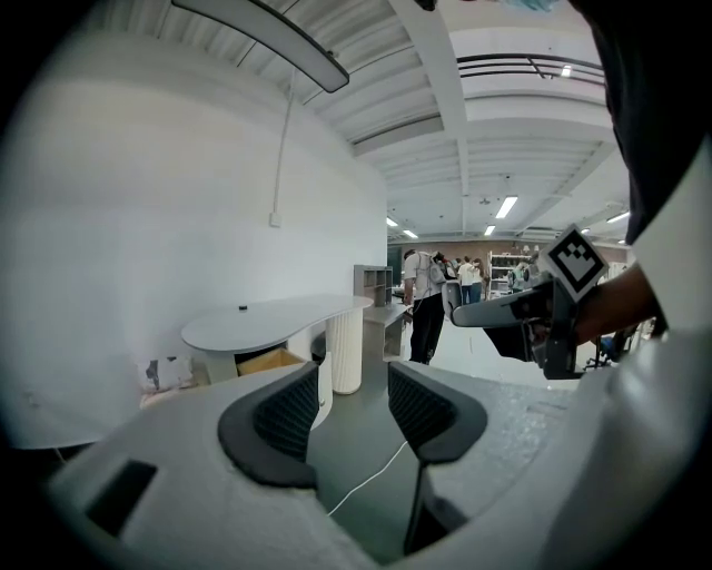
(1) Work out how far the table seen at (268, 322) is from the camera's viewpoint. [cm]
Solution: Estimated at 69 cm.
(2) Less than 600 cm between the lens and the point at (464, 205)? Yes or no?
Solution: yes
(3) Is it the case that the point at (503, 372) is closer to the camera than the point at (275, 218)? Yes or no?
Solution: no
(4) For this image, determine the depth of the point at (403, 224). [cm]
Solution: About 518 cm from the camera.
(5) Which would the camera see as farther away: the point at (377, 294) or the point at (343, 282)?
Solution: The point at (377, 294) is further away.
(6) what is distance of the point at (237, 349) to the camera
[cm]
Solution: The depth is 43 cm.
